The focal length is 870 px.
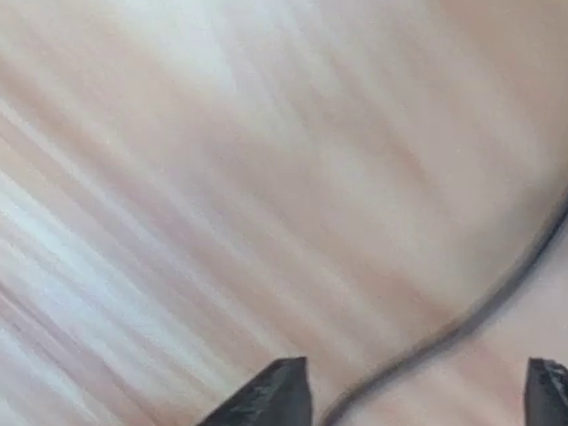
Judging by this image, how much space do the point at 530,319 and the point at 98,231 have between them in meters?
0.112

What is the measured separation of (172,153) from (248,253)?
3.1 centimetres

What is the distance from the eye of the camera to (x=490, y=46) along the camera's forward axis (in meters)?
0.177

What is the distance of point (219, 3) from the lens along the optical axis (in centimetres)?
19.0

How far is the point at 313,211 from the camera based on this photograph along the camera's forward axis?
0.210 m

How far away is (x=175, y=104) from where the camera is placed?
206mm

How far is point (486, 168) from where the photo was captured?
190mm

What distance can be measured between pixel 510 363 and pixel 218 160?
0.290 ft

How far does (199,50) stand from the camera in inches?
7.76

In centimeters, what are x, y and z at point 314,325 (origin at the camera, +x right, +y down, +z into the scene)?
(0.9, 2.9, 22.8)

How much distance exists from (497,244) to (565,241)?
0.052ft

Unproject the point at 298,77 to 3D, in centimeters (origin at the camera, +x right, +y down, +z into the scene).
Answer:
(0.4, -2.9, 19.3)

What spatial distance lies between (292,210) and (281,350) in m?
0.045

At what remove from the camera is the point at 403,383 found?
0.229m

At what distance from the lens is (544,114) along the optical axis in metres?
0.180

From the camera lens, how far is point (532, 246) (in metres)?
0.197

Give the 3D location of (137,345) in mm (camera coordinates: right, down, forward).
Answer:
(-40, 37, 250)

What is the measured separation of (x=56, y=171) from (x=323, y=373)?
8.5 centimetres
